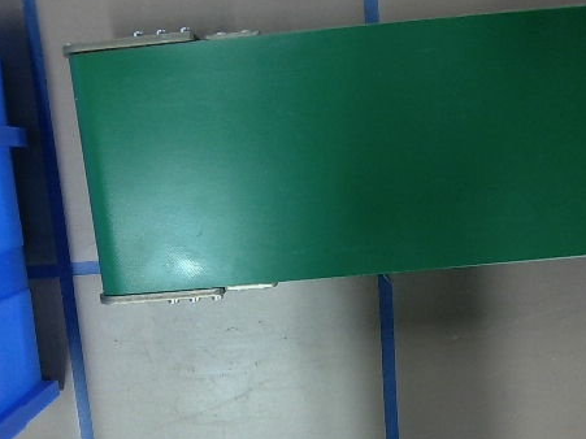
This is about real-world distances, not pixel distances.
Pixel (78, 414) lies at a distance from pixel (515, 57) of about 0.406 meters.
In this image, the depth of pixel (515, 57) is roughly 0.361 meters.
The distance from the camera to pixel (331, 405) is 0.459 meters.
